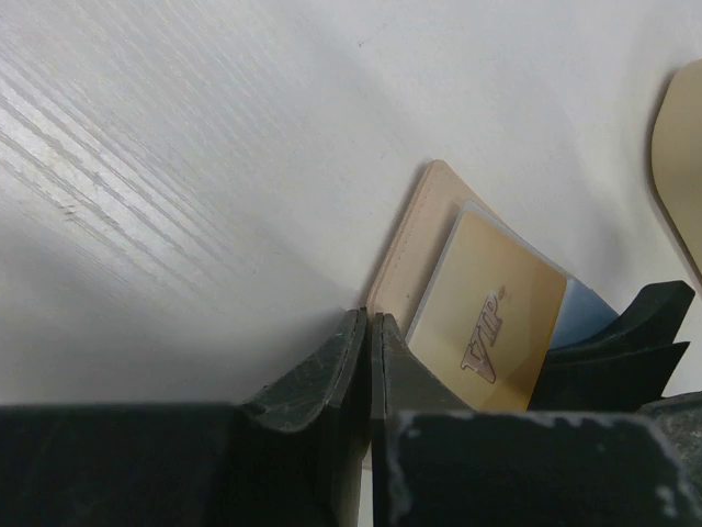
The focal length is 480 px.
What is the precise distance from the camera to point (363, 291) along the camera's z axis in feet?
0.51

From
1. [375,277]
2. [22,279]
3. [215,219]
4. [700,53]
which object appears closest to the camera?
[22,279]

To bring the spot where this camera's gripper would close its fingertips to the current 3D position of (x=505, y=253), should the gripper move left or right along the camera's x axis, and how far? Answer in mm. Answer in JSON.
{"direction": "right", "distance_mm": 51}

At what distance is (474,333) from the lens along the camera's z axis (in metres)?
0.17

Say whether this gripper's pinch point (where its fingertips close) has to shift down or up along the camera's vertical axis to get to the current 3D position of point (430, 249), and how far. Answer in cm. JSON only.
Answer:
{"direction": "up", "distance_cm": 2.3}

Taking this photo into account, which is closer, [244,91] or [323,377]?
[323,377]

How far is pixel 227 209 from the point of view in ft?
0.43

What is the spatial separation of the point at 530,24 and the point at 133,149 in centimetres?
17.0

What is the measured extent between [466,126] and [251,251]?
97 mm

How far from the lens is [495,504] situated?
2.9 cm

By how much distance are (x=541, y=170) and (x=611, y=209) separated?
65 millimetres

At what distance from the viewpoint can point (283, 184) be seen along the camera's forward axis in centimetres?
13.9

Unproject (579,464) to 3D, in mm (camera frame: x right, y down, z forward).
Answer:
(15, 13, 30)

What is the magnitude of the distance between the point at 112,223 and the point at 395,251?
8.4 cm

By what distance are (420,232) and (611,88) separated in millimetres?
154

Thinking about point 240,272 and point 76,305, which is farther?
point 240,272

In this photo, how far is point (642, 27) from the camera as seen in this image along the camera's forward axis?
254 mm

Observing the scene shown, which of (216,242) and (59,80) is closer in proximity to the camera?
(59,80)

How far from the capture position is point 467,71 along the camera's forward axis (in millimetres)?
179

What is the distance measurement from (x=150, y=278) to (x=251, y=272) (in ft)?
0.09

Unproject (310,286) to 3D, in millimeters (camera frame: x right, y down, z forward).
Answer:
(-12, 7, 145)

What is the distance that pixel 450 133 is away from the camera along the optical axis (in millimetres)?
174

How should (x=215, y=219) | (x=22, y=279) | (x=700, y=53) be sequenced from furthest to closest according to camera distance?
1. (x=700, y=53)
2. (x=215, y=219)
3. (x=22, y=279)

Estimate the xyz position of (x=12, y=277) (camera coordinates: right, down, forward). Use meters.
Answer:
(-0.072, 0.003, 0.106)

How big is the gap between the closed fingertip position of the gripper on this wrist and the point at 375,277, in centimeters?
1.7

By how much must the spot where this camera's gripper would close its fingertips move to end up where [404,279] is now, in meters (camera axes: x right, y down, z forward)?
(0.011, -0.013, 0.013)

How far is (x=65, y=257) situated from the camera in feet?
0.36
